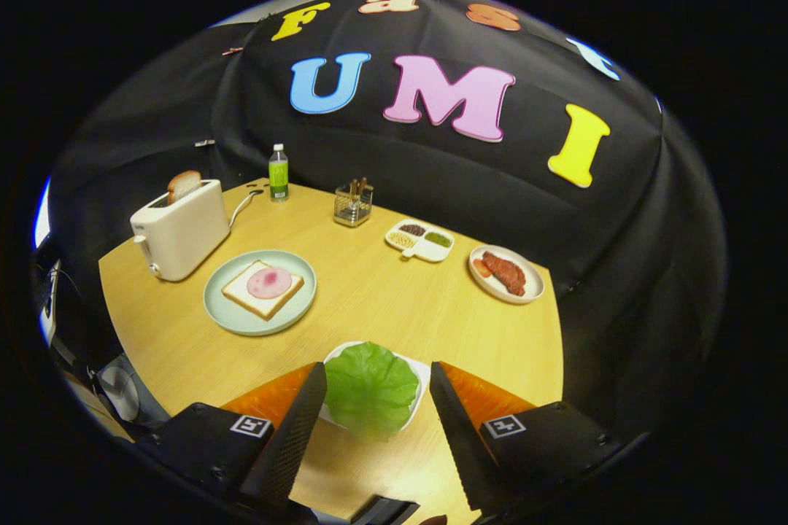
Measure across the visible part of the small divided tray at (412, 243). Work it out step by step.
Real size ~ 16.1 cm
Opposite edges: (389, 231), (449, 252)
Size in the image = sqrt((449 - 389)**2 + (252 - 231)**2) = 64 px
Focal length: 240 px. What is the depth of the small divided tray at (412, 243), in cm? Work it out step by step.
Depth = focal length * real size / size in the image = 240 * 16.1 / 64 = 60.4 cm
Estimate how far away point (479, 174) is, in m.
0.604
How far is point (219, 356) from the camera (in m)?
0.266
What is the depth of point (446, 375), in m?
0.123
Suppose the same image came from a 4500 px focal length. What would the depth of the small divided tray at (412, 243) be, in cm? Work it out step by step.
Depth = focal length * real size / size in the image = 4500 * 16.1 / 64 = 1132.0 cm
